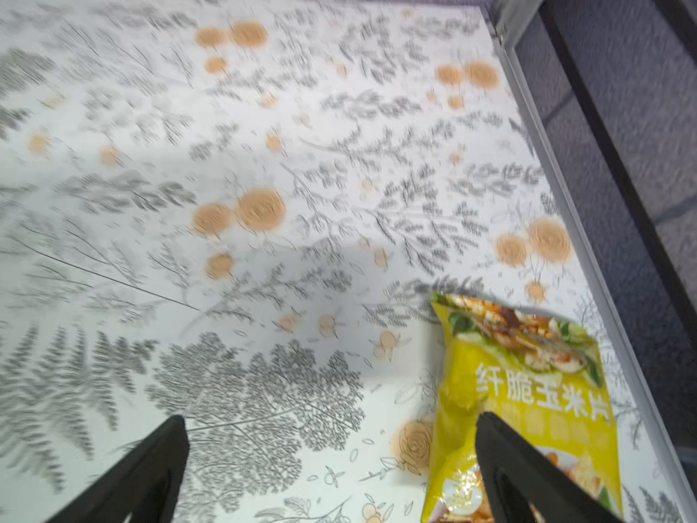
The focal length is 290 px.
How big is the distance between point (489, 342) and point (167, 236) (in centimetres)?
24.3

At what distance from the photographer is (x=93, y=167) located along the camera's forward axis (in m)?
0.231

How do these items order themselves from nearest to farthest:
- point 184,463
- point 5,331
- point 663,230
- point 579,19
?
point 184,463
point 5,331
point 663,230
point 579,19

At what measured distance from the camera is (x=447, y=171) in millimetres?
294

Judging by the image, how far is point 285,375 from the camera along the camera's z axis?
0.659ft

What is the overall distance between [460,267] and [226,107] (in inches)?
10.17

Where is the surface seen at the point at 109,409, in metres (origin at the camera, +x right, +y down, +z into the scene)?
(-0.152, 0.088, 0.175)

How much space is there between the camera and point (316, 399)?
7.84 inches

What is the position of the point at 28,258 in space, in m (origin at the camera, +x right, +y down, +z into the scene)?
(-0.234, -0.002, 0.197)

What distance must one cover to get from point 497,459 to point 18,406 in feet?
0.856

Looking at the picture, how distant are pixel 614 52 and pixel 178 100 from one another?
0.440 m

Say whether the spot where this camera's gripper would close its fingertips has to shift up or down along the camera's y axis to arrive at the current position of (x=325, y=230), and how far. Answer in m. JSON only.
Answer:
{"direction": "up", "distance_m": 0.076}

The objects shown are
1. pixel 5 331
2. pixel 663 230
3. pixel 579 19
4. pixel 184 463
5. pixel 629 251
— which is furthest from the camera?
pixel 579 19

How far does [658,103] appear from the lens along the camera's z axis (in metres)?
0.284

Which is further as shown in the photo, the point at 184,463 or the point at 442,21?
the point at 442,21

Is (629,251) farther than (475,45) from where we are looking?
No

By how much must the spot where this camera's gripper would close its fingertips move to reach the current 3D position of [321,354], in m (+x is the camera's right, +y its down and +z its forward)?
(-0.014, 0.011, 0.116)

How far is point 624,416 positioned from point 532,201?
0.179 metres

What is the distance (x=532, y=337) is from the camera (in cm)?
21.1

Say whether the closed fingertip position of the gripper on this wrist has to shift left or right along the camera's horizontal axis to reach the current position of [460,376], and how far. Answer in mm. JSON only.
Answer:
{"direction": "right", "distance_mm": 75}

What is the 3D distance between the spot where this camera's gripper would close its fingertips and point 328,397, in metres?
0.113

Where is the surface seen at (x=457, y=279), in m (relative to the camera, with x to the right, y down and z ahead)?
(0.091, 0.014, 0.252)

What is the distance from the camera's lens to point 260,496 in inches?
6.84

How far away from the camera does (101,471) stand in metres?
0.163

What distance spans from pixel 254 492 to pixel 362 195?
22.0 cm

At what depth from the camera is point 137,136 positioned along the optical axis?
0.815 feet

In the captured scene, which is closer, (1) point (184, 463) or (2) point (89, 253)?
(1) point (184, 463)
